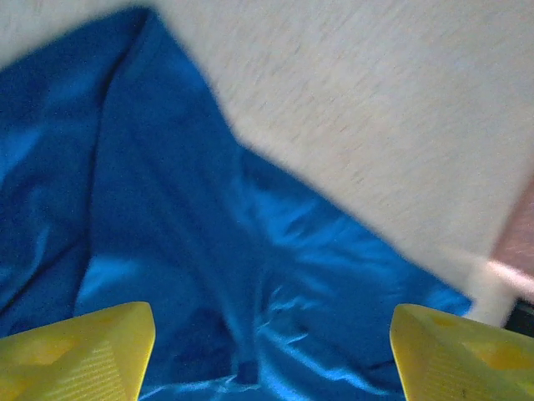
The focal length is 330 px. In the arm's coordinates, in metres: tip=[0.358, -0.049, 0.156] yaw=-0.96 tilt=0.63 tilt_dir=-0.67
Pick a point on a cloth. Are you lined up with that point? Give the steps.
Cloth: pixel (134, 200)
Spot straight below the gripper: (143, 199)
Error right in the image ≈ -0.006 m
Error up in the image ≈ 0.000 m
Image right, in the arm's axes = (cos(yaw), sin(yaw)) = (cos(-0.96), sin(-0.96)) = (0.574, -0.819)
Image up, in the arm's axes = (-sin(yaw), cos(yaw)) = (0.819, 0.574)
Move = error right · image right + error up · image up = -0.006 · (0.574, -0.819) + 0.000 · (0.819, 0.574) = (-0.003, 0.005) m
New position = tip + move = (0.358, -0.049) + (-0.003, 0.005) = (0.355, -0.044) m
Length of the move = √((-0.003)² + 0.005²) = 0.006 m
Lined up (within 0.02 m)? 0.006 < 0.02, so yes
